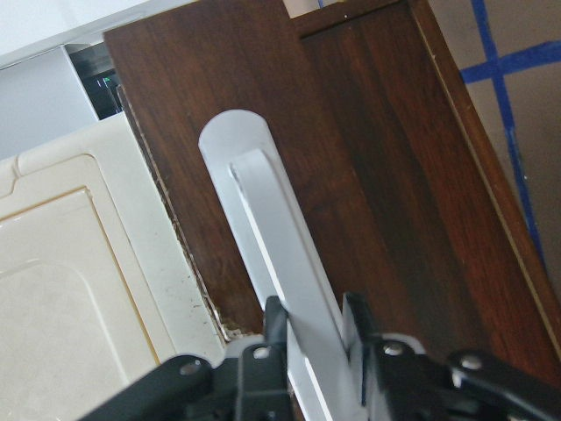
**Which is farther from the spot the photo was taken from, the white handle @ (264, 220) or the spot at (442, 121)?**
The spot at (442, 121).

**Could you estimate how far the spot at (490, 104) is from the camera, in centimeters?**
That's 25.0cm.

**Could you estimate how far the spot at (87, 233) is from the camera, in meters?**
0.249m from the camera.

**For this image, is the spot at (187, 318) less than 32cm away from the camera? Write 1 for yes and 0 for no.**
1

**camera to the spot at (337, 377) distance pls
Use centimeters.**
14.3cm or so.

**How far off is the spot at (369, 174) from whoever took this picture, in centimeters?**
Roughly 25.6cm.

